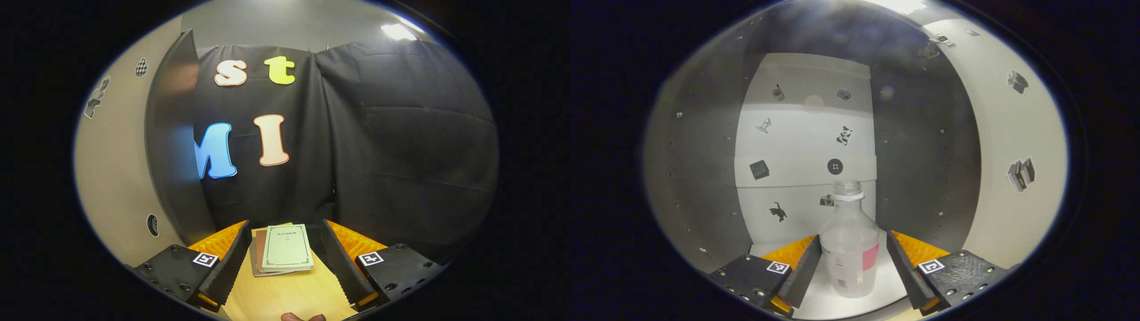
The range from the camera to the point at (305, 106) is 55 cm.
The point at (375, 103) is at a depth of 37 cm.
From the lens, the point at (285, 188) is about 56 cm away.
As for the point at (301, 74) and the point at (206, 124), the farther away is the point at (301, 74).
